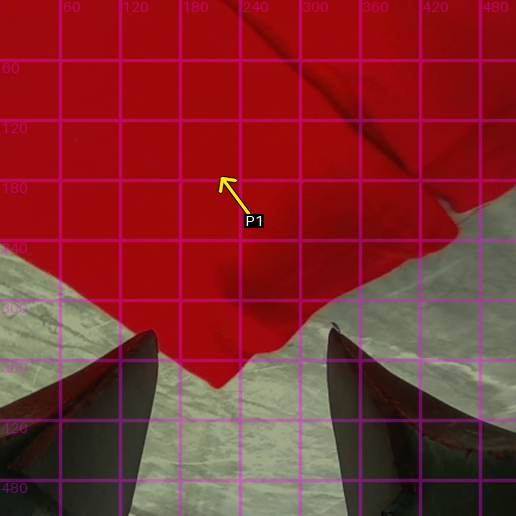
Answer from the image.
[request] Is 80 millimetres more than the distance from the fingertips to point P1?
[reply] Yes
